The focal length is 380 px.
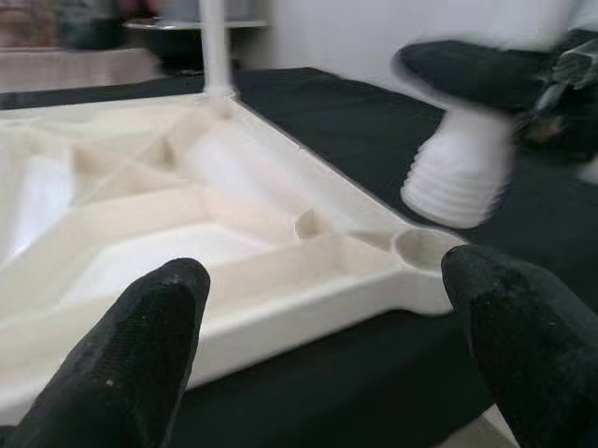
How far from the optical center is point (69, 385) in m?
0.058

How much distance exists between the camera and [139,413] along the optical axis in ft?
0.201

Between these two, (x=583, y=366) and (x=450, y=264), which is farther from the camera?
(x=450, y=264)

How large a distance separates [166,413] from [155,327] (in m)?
0.016

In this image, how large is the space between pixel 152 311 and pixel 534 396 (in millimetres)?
71

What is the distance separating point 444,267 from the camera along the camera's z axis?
10.0cm

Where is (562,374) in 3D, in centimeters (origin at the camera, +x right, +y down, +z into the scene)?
(4.3, 2.4, 6.1)

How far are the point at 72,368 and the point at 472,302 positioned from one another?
7.8 centimetres

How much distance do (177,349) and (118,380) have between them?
0.060 feet

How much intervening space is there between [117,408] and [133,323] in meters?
0.015

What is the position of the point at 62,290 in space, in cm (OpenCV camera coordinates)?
(-15.8, 4.5, 25.2)

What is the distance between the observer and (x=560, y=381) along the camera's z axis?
0.061 m

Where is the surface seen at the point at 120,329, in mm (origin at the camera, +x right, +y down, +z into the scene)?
(-32, 19, 67)

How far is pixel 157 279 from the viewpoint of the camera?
0.266ft

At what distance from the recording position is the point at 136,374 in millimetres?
63

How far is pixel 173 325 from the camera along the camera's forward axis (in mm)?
76

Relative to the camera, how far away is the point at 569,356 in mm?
61

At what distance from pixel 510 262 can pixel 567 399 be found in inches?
1.08

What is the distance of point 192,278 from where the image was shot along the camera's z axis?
0.088 meters
